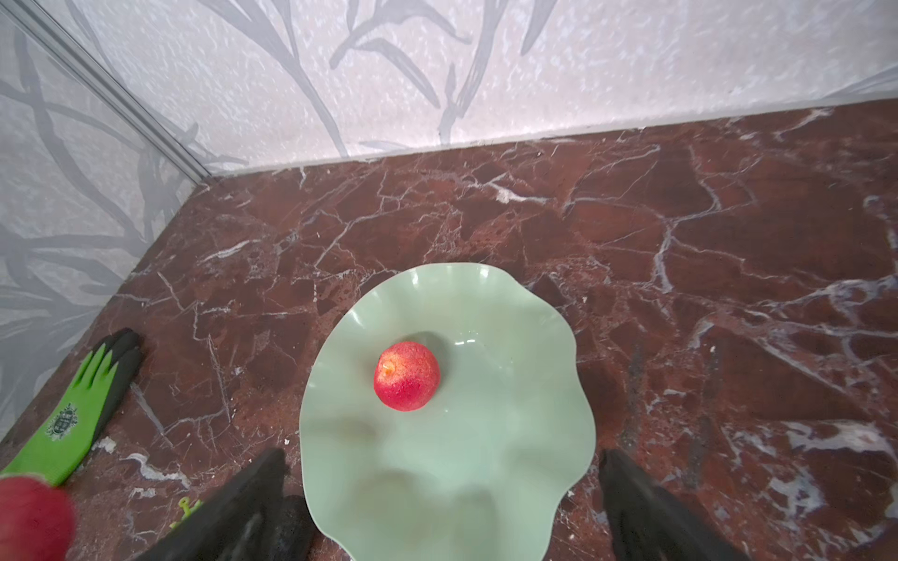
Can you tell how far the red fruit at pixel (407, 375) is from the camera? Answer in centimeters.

Somewhere near 26.5 cm.

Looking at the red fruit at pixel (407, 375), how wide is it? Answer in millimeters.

55 mm wide.

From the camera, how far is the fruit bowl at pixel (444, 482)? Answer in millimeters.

Roughly 260 mm from the viewpoint.

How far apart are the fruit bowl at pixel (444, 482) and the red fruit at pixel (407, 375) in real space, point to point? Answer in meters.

The distance is about 0.087 m.

